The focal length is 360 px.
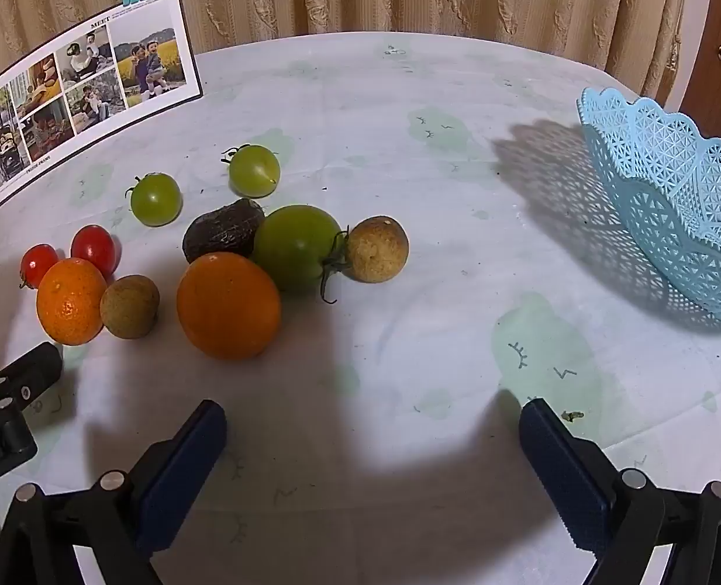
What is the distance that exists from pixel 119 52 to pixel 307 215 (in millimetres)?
326

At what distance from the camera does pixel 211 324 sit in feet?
0.38

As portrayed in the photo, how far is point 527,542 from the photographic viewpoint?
0.294 feet

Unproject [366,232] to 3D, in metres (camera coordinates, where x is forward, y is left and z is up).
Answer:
(0.141, -0.002, 0.024)

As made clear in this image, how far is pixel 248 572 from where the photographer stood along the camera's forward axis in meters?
0.09

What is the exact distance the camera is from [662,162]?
194 mm

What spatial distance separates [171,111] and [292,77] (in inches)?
5.06

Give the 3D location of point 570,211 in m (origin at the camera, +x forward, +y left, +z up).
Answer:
(0.187, -0.126, 0.050)

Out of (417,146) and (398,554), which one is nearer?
(398,554)

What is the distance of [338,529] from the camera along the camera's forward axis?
0.10 meters

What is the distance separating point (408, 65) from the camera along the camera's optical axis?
1.084ft

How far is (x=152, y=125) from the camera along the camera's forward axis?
279 mm

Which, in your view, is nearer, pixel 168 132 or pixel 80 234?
pixel 80 234

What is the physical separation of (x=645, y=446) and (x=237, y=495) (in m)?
0.16

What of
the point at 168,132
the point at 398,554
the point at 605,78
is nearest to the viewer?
the point at 398,554

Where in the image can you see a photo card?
(80, 90)

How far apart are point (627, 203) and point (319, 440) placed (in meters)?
0.16

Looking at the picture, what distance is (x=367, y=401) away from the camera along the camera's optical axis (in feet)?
0.41
